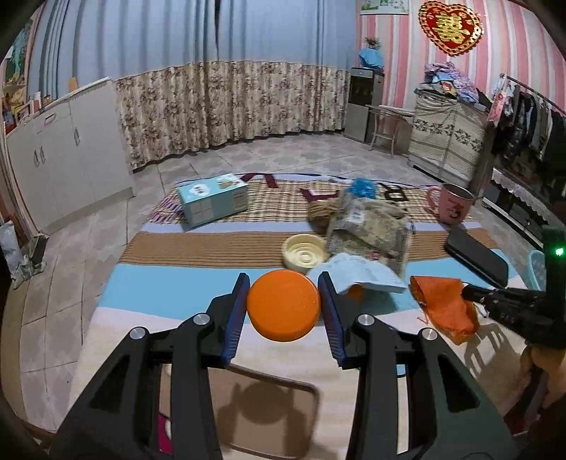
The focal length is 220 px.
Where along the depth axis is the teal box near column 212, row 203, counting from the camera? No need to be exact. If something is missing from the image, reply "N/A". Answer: 34cm.
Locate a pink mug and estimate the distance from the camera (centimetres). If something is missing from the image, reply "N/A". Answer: column 451, row 207, 33cm
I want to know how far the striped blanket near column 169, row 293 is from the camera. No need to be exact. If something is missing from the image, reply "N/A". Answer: 23cm.
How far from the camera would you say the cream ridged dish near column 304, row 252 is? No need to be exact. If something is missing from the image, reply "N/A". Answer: 29cm.
